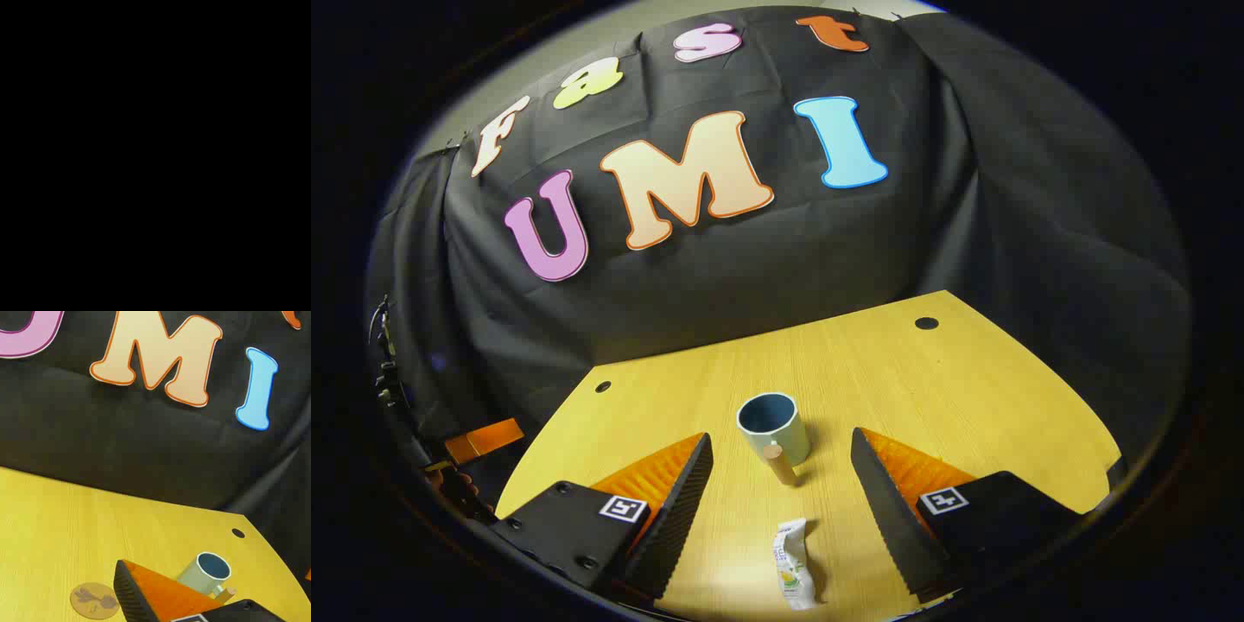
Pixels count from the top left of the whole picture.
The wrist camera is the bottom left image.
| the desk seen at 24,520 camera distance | 16 in |
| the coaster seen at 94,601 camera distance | 12 in |
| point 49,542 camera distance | 15 in |
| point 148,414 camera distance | 25 in |
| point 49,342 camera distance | 17 in |
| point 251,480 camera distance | 35 in |
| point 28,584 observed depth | 11 in |
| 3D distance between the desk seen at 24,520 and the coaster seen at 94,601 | 9 in |
